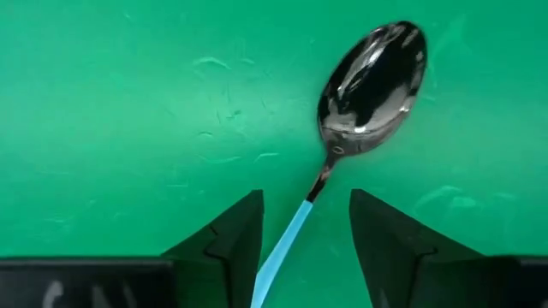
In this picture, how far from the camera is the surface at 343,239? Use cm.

14.8 centimeters

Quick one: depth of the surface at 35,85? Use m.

0.159 meters

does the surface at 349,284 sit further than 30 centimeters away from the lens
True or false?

False

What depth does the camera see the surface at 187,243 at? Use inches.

2.6 inches

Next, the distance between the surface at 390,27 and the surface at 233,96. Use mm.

88 millimeters

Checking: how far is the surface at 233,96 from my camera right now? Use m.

0.153 meters

